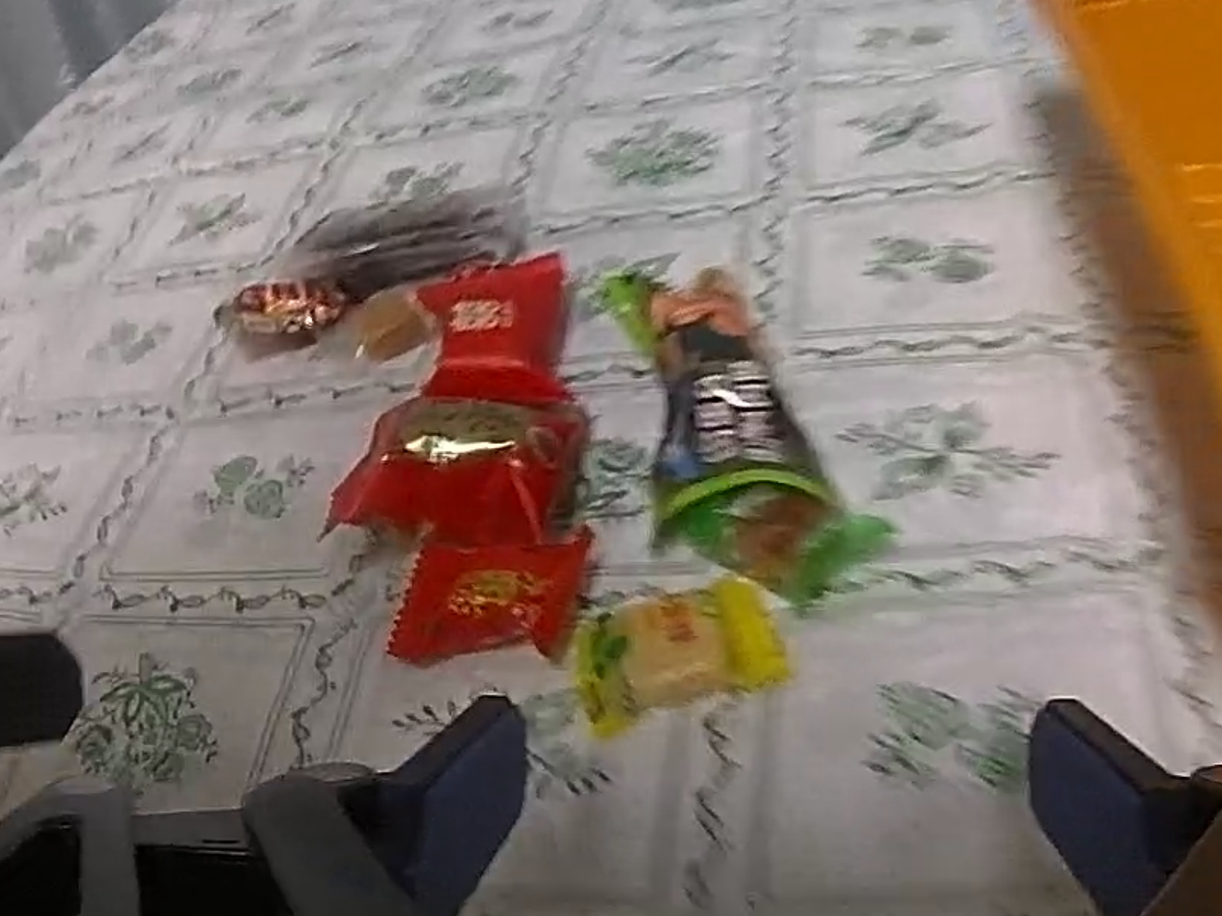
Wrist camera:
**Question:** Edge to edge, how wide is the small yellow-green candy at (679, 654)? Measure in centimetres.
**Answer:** 2.5 centimetres, roughly.

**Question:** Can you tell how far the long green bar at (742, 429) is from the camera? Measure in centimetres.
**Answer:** It's 28.3 centimetres away.

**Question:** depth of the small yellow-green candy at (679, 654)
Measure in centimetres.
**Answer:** Close to 24.0 centimetres.

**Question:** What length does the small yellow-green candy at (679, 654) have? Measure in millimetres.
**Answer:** 48 millimetres or so.

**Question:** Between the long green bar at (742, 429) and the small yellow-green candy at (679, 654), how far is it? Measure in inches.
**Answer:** Looks like 2.6 inches.

